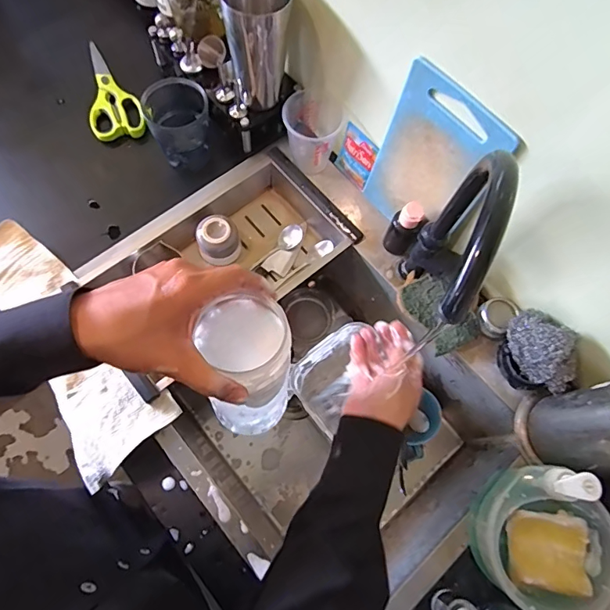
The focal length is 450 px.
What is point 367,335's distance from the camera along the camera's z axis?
0.537m

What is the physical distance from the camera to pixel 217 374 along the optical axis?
34.4 centimetres

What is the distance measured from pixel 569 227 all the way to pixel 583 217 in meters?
0.021

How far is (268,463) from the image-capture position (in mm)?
756

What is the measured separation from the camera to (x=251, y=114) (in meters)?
0.663

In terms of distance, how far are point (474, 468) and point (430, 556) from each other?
17.2 centimetres

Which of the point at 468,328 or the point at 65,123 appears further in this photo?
the point at 65,123

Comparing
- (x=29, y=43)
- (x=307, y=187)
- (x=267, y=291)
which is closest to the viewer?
(x=267, y=291)

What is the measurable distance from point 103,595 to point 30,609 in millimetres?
83

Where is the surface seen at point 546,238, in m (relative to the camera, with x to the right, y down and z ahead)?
(0.277, -0.077, 0.512)

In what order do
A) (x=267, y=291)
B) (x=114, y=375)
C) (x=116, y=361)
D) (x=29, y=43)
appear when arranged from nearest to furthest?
1. (x=116, y=361)
2. (x=267, y=291)
3. (x=114, y=375)
4. (x=29, y=43)

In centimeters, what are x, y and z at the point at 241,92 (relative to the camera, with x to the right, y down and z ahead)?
(-9.5, -31.6, 66.4)

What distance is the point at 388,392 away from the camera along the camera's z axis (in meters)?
0.450

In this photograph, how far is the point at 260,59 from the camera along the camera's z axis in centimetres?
59.7

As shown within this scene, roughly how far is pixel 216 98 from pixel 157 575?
624mm

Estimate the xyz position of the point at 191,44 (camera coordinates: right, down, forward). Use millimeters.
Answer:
(-165, -377, 648)

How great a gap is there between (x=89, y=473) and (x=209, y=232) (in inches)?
14.51

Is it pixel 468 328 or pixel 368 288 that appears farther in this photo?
pixel 368 288

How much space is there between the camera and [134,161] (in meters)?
0.703

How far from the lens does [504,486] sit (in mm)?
498

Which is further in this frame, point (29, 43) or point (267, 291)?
point (29, 43)

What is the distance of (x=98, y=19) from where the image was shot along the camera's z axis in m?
0.773

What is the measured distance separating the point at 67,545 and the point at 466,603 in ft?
1.319
